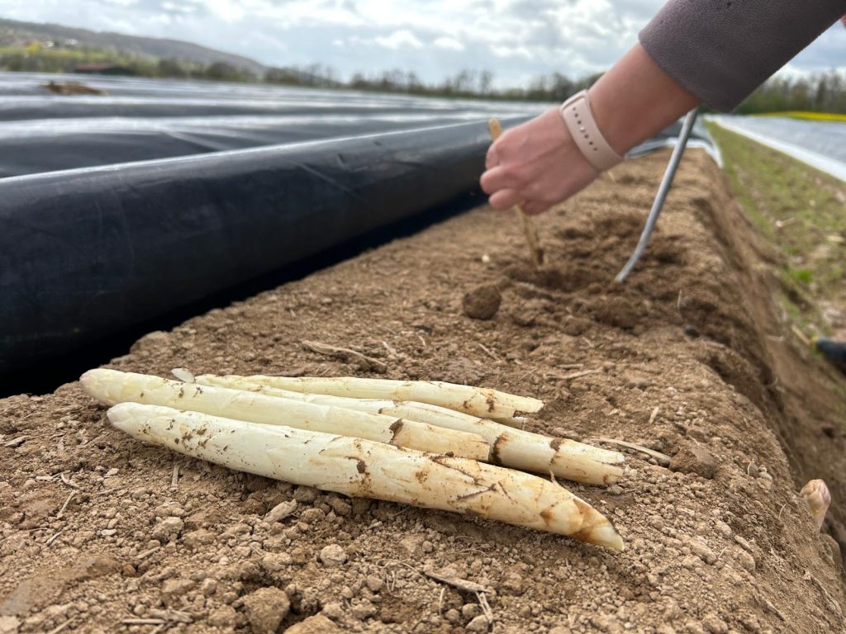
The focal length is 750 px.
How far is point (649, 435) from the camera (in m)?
0.57
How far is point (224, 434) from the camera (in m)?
0.50
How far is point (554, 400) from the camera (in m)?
0.61
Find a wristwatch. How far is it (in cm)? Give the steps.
Pixel: (588, 132)
Edges: (569, 98), (607, 168)
Size in pixels = sqrt((607 - 569)^2 + (168 - 98)^2) = 80 px
Physical size ≈ 7.0 cm
Distance from the camera = focal length * physical size / size in pixels = 750 * 7.0 / 80 = 65.6 cm
